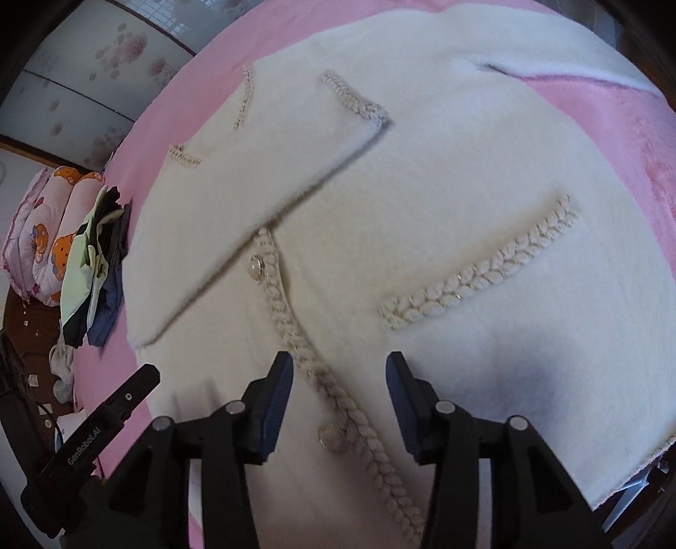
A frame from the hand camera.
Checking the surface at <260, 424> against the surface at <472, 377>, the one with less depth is the surface at <260, 424>.
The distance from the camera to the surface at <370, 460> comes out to 11.8cm.
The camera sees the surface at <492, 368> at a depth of 10.5cm.
